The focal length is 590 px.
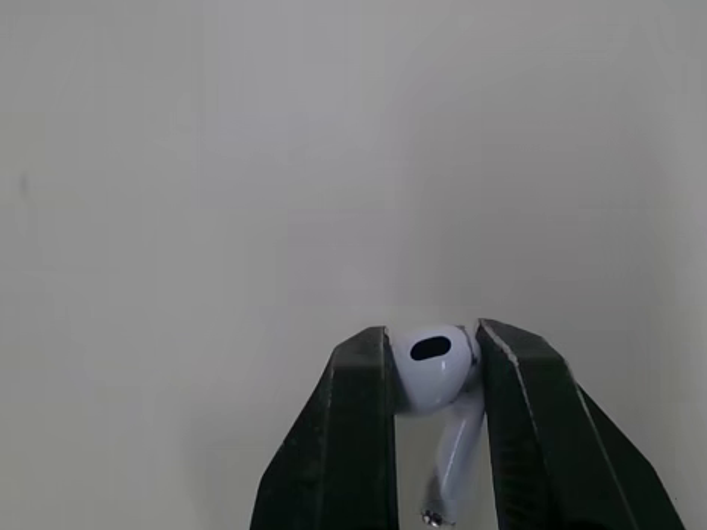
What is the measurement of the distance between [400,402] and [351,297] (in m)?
0.031

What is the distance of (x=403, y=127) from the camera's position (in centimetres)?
11.4

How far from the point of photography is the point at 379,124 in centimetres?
11.5

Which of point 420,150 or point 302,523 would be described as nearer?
point 302,523

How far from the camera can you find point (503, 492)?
0.077 meters

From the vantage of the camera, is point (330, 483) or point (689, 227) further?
point (689, 227)

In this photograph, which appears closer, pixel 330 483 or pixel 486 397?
pixel 330 483

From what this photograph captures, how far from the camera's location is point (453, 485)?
96 mm

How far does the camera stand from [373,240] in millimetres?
114

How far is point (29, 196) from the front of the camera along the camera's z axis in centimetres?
12.9

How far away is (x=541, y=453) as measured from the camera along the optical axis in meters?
0.064

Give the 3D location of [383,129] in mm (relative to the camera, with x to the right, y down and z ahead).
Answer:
(6, -26, 114)

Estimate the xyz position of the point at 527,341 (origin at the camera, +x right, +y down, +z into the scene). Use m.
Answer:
(0.025, 0.011, 0.084)

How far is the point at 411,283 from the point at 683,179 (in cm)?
5.7

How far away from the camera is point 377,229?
114 mm

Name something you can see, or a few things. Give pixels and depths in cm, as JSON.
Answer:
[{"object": "earbud", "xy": [430, 365], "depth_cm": 8.9}]
